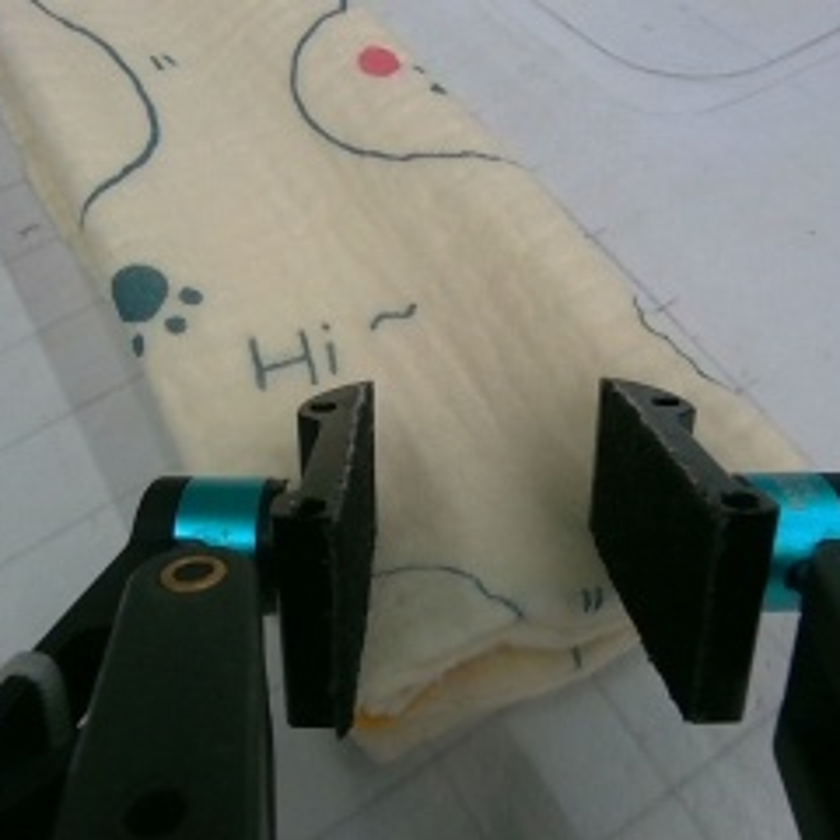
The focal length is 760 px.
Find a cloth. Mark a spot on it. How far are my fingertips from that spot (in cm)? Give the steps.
Where the fingertips would meet: at (468, 477), depth ≈ 11.2 cm
Cloth: at (320, 239), depth ≈ 11.3 cm
Ahead = object depth - fingertip depth = 11.3 - 11.2 = 0.1 cm
Right of the fingertips ≈ -2.2 cm
Down from the fingertips ≈ -3.5 cm
Straight-line distance = √(ahead² + right² + down²) = √(0.1² + (-2.2)² + (-3.5)²) = 4.1 cm
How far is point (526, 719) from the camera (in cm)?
10.2
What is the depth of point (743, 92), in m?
0.156
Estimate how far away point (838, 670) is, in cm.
6.0
